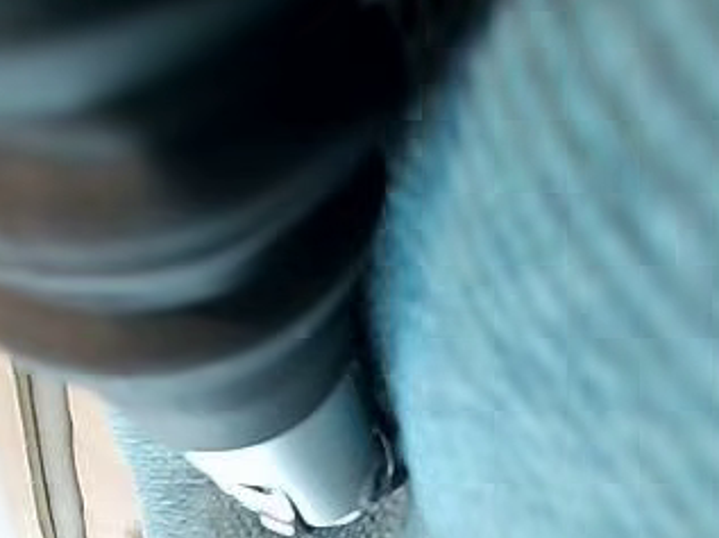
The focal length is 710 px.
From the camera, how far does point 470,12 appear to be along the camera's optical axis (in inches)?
2.68

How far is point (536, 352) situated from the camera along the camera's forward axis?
2.71 inches

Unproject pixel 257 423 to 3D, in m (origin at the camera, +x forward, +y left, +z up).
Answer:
(0.091, 0.013, -0.020)

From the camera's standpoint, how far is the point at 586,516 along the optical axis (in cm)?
6.7

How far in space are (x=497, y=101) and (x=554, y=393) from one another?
2.7cm

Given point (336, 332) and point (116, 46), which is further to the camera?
point (336, 332)

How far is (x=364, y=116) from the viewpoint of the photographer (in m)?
0.067

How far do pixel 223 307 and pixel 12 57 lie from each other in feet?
0.091

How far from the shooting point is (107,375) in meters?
0.072

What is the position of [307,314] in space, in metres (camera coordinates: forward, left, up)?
(0.074, 0.005, -0.005)

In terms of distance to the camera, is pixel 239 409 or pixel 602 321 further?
pixel 239 409

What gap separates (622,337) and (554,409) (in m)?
0.011

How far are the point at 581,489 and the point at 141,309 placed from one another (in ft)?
0.151

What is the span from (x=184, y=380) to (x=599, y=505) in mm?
44

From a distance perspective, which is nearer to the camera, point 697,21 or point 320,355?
point 697,21

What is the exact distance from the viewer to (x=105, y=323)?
0.232ft

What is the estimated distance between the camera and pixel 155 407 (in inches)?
3.20

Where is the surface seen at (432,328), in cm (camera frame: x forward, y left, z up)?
(8.2, -0.8, -0.7)

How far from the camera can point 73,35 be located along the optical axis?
48 mm

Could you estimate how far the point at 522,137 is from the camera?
6.6 cm
